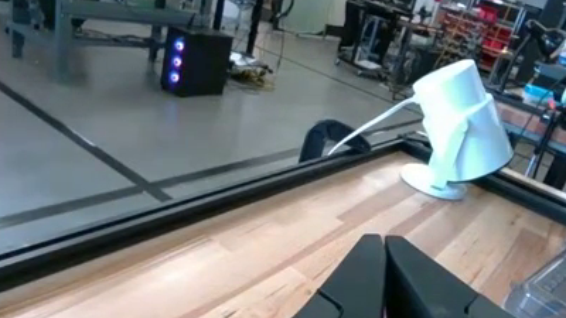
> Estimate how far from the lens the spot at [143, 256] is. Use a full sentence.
Relative to the camera, the spot at [143, 256] sits at a depth of 38cm.
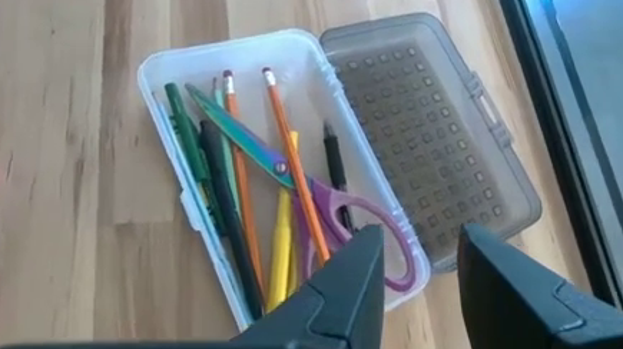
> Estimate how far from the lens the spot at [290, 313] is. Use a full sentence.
Relative to the camera, the spot at [290, 313] sits at a depth of 7cm.
